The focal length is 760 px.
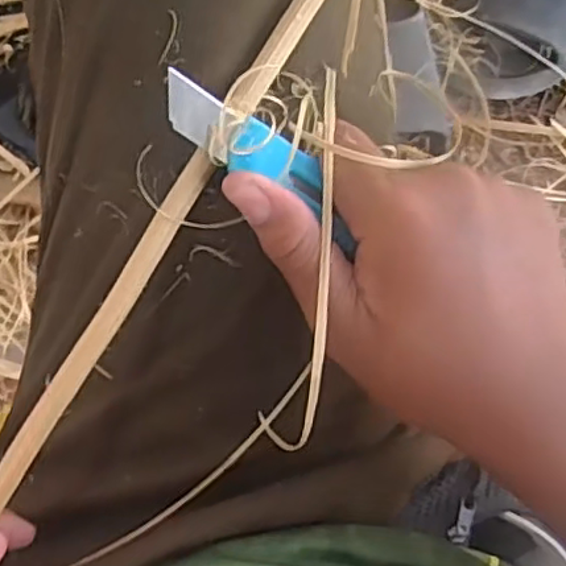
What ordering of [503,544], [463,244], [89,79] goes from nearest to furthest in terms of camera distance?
1. [463,244]
2. [89,79]
3. [503,544]

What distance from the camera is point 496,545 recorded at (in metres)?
0.353

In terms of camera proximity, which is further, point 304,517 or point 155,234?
point 304,517

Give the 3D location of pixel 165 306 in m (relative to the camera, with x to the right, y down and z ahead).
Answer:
(-0.045, 0.009, 0.302)

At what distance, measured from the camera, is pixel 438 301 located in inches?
9.99

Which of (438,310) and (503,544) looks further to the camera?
(503,544)

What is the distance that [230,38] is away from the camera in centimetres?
25.9

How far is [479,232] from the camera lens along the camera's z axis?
0.833ft

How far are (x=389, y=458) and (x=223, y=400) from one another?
7.9 cm

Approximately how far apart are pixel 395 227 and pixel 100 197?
0.116m

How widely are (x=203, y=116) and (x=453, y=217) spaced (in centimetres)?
9.1

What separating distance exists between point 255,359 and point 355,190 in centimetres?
7.7

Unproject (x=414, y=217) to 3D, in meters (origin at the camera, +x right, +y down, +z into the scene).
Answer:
(0.044, -0.022, 0.252)

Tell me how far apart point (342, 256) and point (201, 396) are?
86 millimetres

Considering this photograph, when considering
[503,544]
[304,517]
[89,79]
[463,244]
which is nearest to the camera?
[463,244]

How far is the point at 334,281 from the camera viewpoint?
0.262 meters

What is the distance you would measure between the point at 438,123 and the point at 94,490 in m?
0.440

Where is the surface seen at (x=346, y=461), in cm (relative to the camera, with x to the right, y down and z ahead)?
(2.6, 7.3, 31.9)

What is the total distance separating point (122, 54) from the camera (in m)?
0.267

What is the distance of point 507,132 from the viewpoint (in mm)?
712

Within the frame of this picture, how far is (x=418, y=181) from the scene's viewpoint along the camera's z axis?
0.843 ft

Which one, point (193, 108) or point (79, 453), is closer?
point (193, 108)

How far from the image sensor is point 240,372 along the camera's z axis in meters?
0.297
